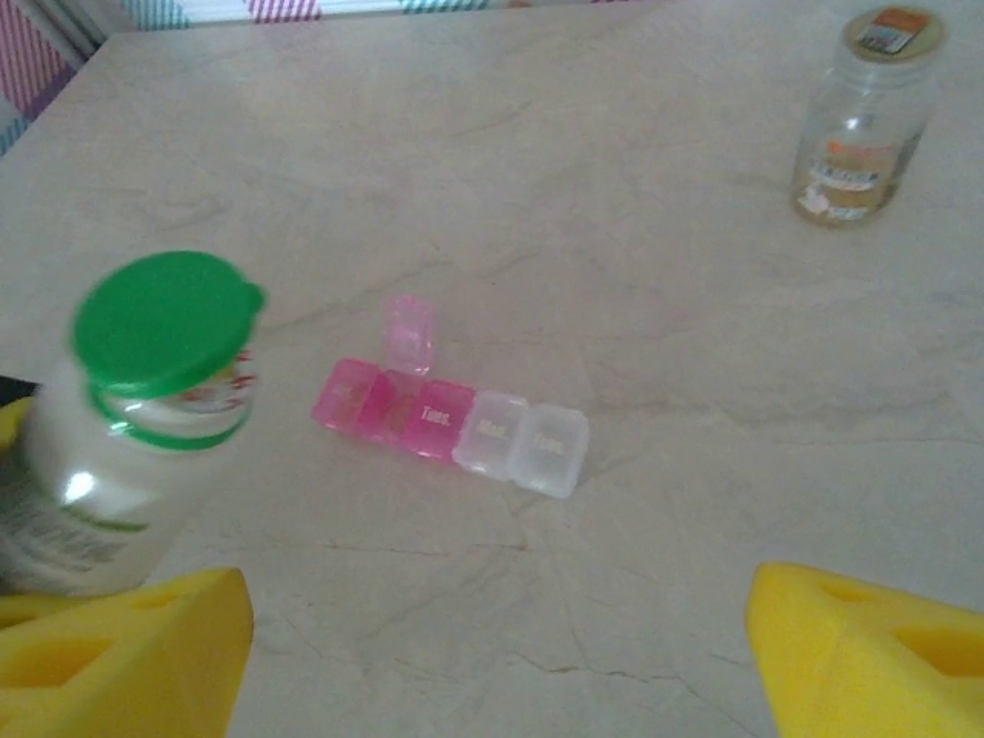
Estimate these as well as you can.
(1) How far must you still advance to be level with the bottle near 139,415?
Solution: 48 mm
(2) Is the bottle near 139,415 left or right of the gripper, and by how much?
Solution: Left: 79 mm
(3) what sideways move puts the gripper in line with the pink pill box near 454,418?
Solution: Left: 17 mm
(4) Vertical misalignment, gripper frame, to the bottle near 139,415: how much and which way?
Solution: Up: 4 mm
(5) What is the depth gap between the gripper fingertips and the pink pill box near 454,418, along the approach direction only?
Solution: 188 mm
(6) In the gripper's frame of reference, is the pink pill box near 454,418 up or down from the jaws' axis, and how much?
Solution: Down: 80 mm
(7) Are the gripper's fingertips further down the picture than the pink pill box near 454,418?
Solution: Yes
